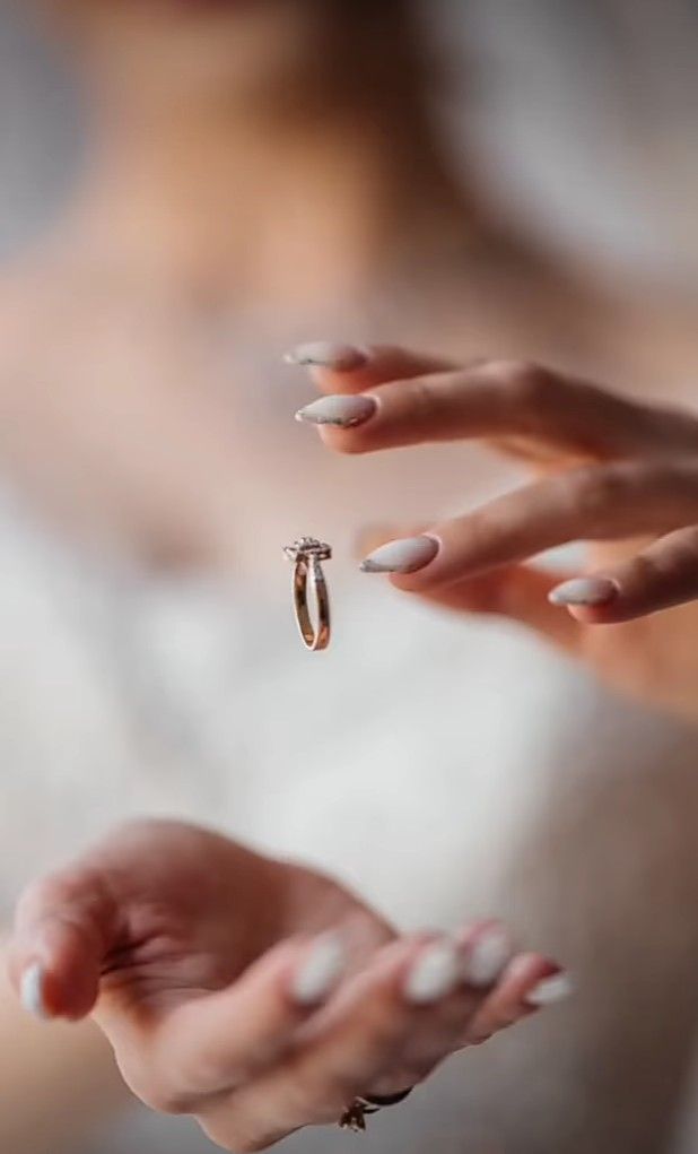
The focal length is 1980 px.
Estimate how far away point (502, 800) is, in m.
0.47
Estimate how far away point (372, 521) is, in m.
0.48
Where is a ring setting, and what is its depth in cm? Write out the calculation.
Location: (313, 584)
Edges: (306, 537), (316, 651)
Size in pixels = sqrt((316 - 306)^2 + (651 - 537)^2) = 114 px
Actual size ≈ 2.3 cm
Distance from the camera = focal length * actual size / size in pixels = 1980 * 2.3 / 114 = 39.9 cm
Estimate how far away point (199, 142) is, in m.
0.49
